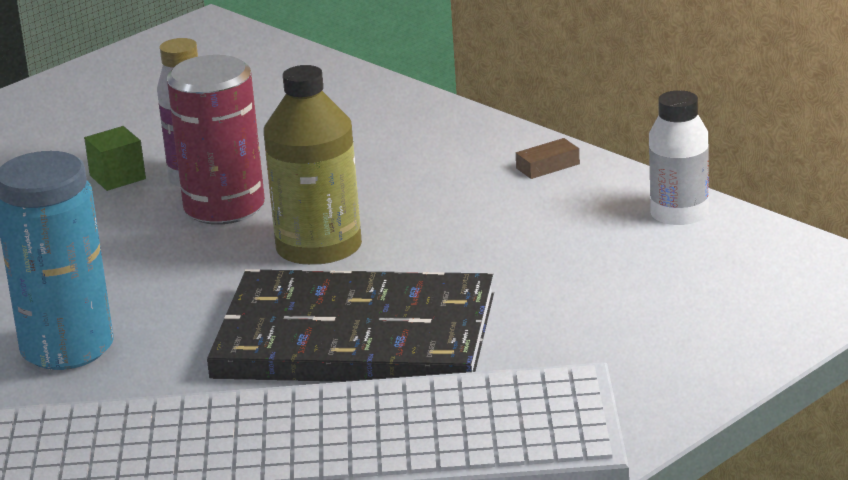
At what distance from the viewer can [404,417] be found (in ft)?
5.132

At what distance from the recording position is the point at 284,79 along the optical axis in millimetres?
1744

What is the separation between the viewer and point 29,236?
161.7 cm

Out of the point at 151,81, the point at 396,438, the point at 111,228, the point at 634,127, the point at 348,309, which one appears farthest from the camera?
the point at 634,127

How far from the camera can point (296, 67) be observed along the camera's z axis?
175.9 centimetres

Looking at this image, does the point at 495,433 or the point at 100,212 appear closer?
the point at 495,433

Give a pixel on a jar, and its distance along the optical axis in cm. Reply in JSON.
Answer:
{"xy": [53, 260], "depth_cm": 162.6}

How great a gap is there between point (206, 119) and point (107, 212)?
138mm

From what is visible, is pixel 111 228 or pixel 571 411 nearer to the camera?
pixel 571 411

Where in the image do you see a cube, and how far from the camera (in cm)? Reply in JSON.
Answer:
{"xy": [115, 158], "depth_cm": 191.5}

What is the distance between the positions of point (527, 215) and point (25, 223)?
42.3cm

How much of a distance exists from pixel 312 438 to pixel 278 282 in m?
0.218

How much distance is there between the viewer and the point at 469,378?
159.7 centimetres

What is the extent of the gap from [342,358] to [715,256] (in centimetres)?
31.4

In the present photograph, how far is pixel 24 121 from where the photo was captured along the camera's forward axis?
205.4 cm

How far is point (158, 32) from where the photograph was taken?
2.213 metres

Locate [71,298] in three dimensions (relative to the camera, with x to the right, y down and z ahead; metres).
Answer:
(-0.249, 0.041, 1.644)

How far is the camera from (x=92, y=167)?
1938mm

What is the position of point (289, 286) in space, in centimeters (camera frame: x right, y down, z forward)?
(-10.0, 3.4, 172.7)
